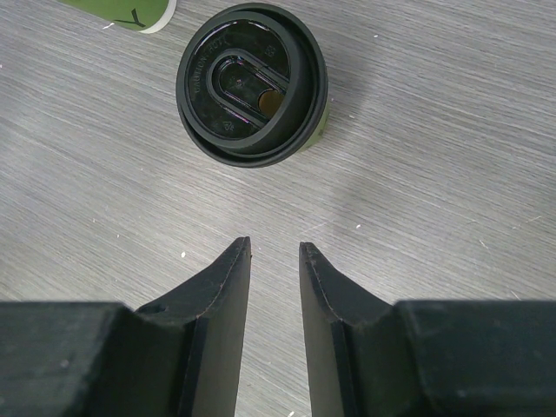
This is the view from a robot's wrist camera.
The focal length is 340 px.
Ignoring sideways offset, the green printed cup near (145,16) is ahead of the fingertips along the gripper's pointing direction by 9.2 inches.
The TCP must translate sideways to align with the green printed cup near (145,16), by 4.5 inches to the left.
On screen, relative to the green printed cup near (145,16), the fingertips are lower.
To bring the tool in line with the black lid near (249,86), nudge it left.
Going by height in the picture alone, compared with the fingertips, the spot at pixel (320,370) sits lower.
